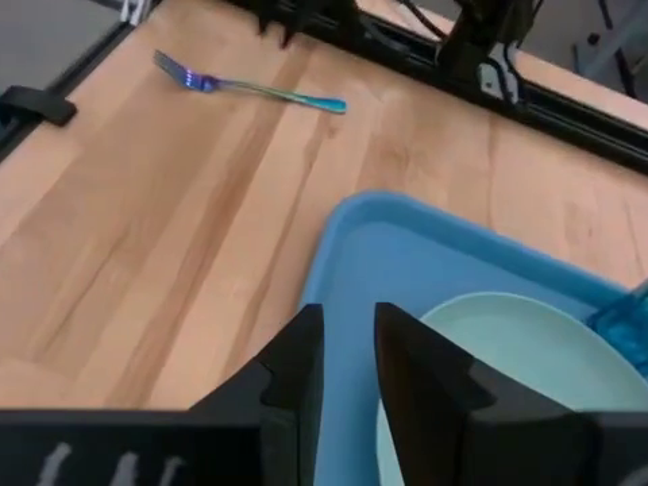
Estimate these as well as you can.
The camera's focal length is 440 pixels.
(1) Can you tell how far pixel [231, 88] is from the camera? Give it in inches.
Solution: About 17.5 inches.
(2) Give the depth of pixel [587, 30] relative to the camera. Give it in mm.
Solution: About 2822 millimeters.
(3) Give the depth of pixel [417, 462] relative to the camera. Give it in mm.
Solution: About 77 millimeters.
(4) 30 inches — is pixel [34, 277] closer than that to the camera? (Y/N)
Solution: Y.
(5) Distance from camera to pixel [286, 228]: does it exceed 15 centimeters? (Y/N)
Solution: Y.
